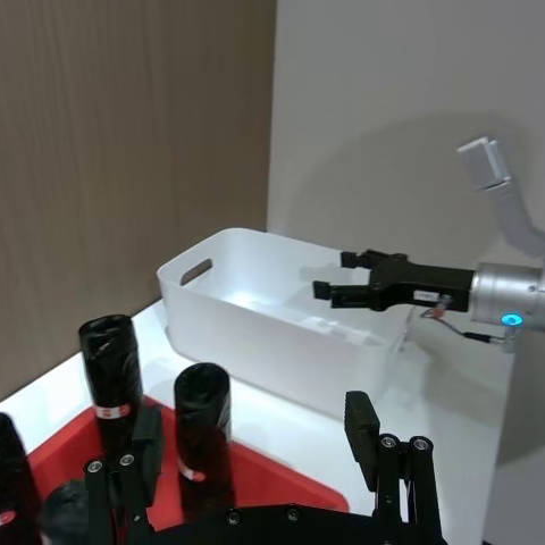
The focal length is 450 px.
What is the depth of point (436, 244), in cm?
76.8
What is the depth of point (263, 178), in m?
0.91
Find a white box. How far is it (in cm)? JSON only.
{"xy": [242, 309], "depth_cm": 49.1}
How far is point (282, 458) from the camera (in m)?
0.45
